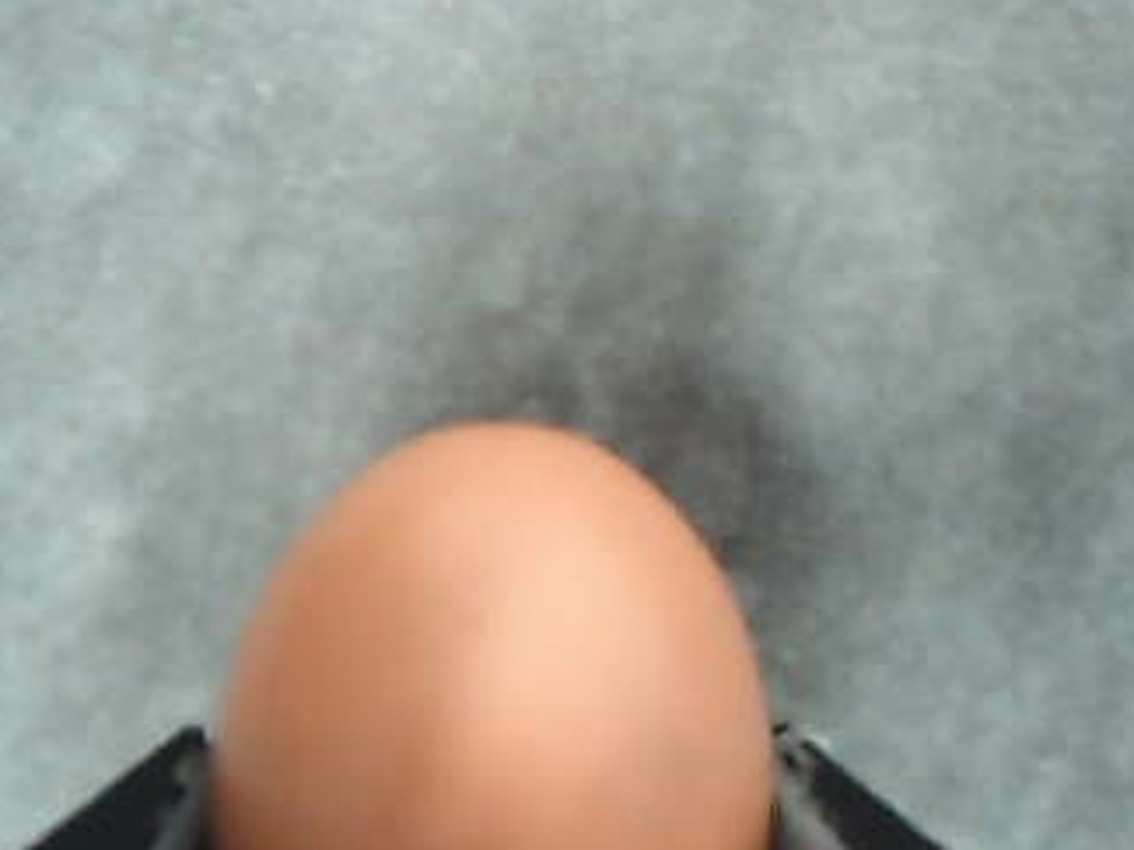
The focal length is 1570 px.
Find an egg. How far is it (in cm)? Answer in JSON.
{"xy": [491, 785], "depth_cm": 10.1}
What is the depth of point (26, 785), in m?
0.15
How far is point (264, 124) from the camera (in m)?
0.14
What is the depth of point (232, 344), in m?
0.14
